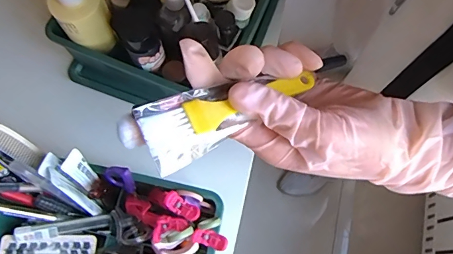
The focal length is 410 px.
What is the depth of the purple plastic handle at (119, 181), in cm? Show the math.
Edges: (104, 171), (135, 189)
Real size ~ 3.7 cm
Size in pixels = sqrt((135 - 104)**2 + (189 - 171)**2) = 36 px
Depth = focal length * real size / size in pixels = 410 * 3.7 / 36 = 42.1 cm
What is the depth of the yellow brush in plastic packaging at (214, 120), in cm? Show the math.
Edges: (147, 146), (311, 72)
Real size ~ 10.8 cm
Size in pixels = sqrt((311 - 147)**2 + (146 - 72)**2) = 180 px
Depth = focal length * real size / size in pixels = 410 * 10.8 / 180 = 24.6 cm
